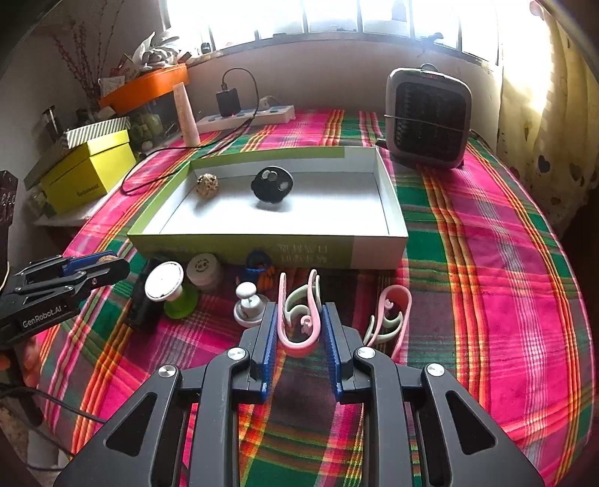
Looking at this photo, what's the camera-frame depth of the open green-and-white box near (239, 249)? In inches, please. I'd say 7 inches.
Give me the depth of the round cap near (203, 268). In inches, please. 7 inches.
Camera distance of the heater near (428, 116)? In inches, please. About 9 inches from the camera.
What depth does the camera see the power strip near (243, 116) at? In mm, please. 445 millimeters, roughly.
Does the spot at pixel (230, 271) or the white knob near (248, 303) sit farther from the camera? Farther: the spot at pixel (230, 271)
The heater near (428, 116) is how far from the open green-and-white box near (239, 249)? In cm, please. About 27 centimeters.
